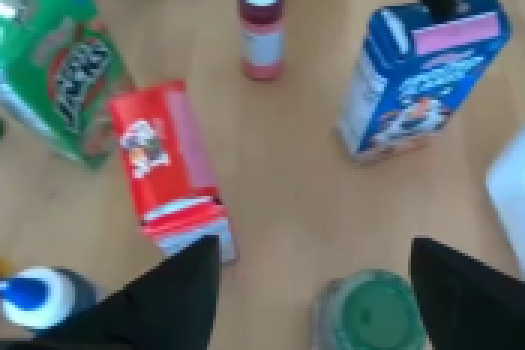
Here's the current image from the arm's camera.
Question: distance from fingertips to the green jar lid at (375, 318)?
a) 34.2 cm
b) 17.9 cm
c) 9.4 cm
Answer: c

